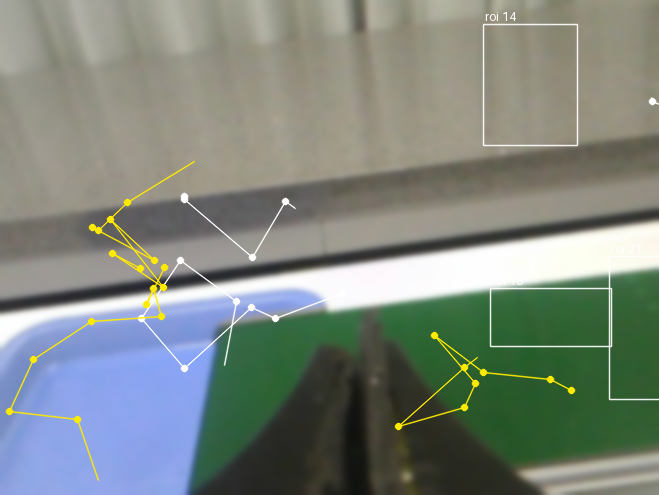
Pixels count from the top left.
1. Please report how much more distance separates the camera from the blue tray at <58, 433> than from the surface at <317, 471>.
~15.5in
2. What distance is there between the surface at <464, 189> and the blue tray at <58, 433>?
~15.5in
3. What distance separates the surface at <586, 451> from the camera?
~12.2in
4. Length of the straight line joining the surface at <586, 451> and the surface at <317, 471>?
~10.9in
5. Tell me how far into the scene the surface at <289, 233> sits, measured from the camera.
~24.0in
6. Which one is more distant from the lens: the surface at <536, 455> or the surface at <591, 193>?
the surface at <591, 193>
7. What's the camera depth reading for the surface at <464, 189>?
~23.3in
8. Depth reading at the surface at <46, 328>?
~21.0in
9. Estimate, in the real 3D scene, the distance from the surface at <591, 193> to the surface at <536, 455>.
~14.3in
